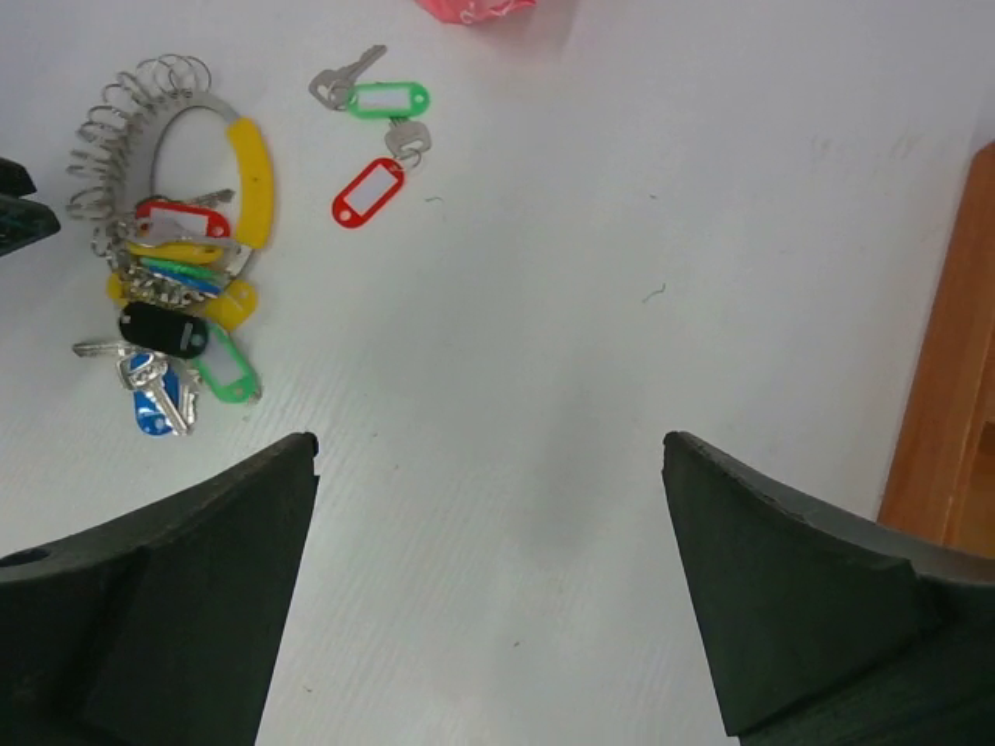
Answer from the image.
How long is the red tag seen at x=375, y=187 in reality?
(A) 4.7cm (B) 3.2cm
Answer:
A
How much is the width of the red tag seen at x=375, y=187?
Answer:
2.2cm.
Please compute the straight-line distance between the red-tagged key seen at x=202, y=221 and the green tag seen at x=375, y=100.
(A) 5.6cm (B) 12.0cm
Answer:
B
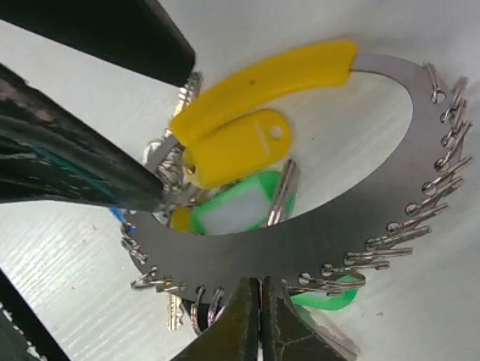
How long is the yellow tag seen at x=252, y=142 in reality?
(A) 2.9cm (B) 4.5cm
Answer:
B
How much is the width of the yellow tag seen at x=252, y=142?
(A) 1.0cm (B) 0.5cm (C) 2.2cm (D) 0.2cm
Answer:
C
